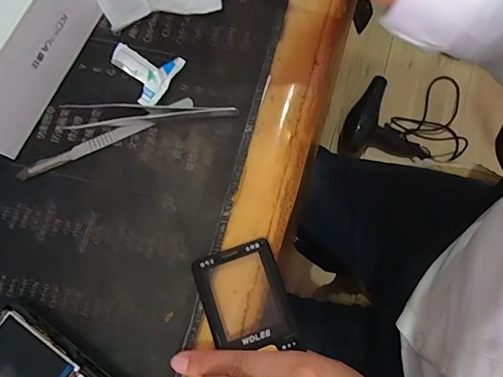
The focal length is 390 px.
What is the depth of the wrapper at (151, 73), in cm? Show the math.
Opposite edges: (112, 53), (181, 69)
Real size ≈ 5.4 cm
Apparent size = √((181 − 112)² + (69 − 53)²) = 71 px
Depth = focal length × real size / apparent size = 390 × 5.4 / 71 = 29.7 cm
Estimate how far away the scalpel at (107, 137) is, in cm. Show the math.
Opposite edges: (17, 177), (194, 101)
Real size ≈ 14.1 cm
Apparent size = √((194 − 17)² + (177 − 101)²) = 193 px
Depth = focal length × real size / apparent size = 390 × 14.1 / 193 = 28.5 cm
